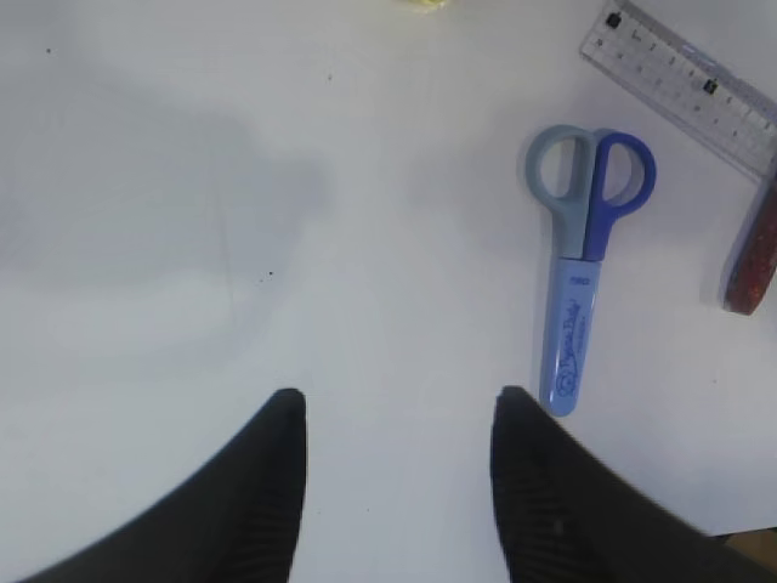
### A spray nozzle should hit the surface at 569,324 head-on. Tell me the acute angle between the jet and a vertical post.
2 degrees.

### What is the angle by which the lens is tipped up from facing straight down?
11 degrees.

